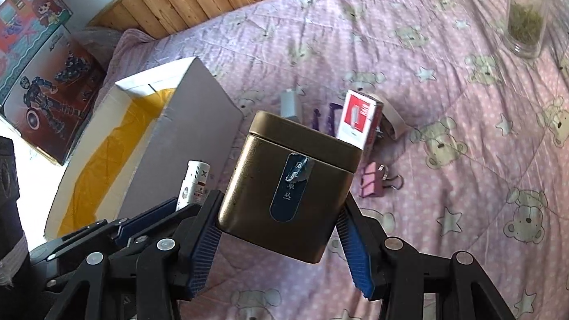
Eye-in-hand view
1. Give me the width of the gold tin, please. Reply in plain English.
Close to 0.044 metres.
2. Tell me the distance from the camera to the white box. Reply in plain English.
0.282 metres, roughly.
